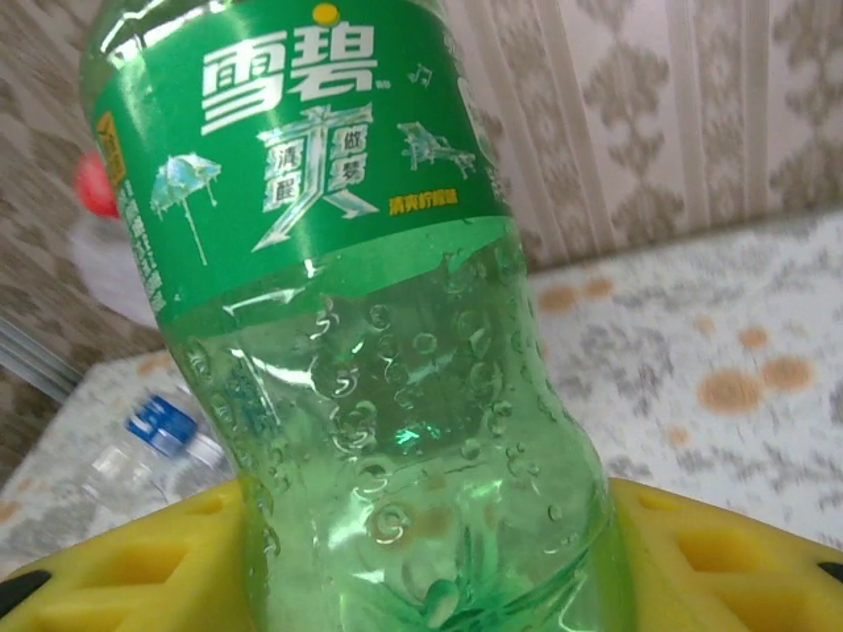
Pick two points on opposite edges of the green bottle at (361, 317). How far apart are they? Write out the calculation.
Physical size ≈ 5.1 cm
Endpoints: (185, 376), (523, 265)
Apparent size = sqrt((523 - 185)^2 + (376 - 265)^2) = 356 px
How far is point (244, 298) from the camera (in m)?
0.063
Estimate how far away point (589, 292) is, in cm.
50.5
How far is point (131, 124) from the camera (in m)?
0.067
